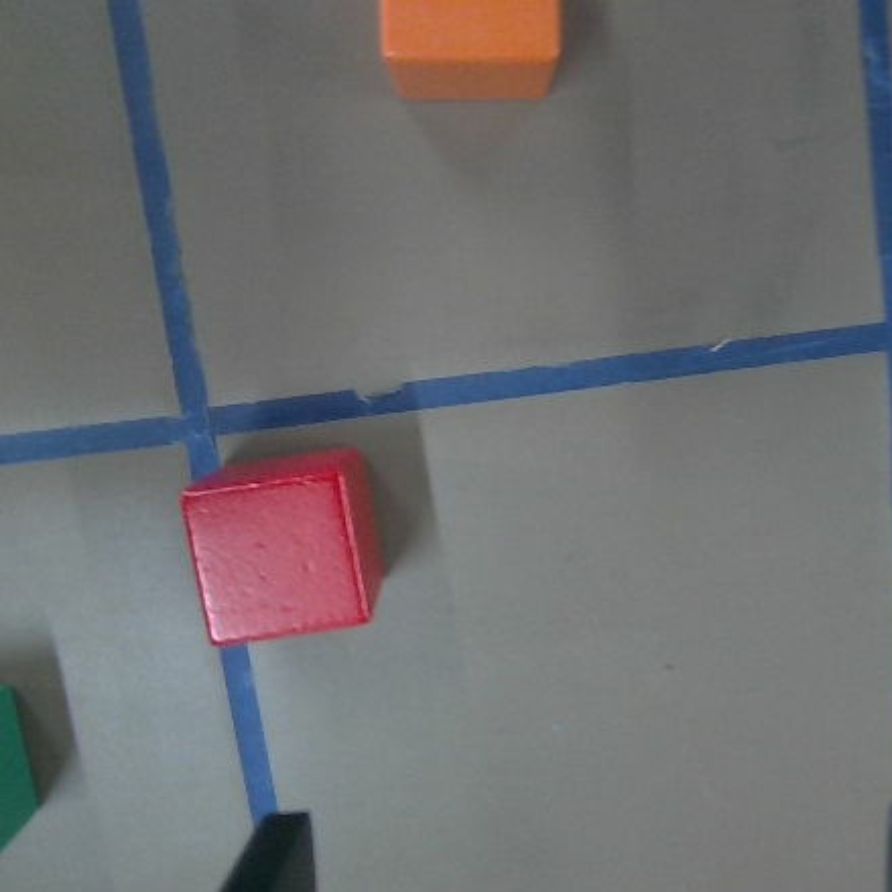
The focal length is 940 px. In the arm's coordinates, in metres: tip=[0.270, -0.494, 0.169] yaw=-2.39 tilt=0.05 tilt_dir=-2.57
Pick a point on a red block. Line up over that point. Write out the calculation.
Red block: at (279, 529)
Where the gripper would land: (537, 601)
Offset right in the picture ≈ -0.078 m
Offset up in the picture ≈ 0.036 m
Picture right, in the arm's axes = (cos(yaw), sin(yaw)) = (cos(-2.39), sin(-2.39)) = (-0.731, -0.683)
Picture up, in the arm's axes = (-sin(yaw), cos(yaw)) = (0.683, -0.731)
Move = offset right × picture right + offset up × picture up = -0.078 × (-0.731, -0.683) + 0.036 × (0.683, -0.731) = (0.082, 0.027) m
Target = tip + move = (0.270, -0.494) + (0.082, 0.027) = (0.352, -0.467) m
Length of the move = √(0.082² + 0.027²) = 0.086 m
Already lined up (within 0.02 m)? 0.086 ≥ 0.02, so no
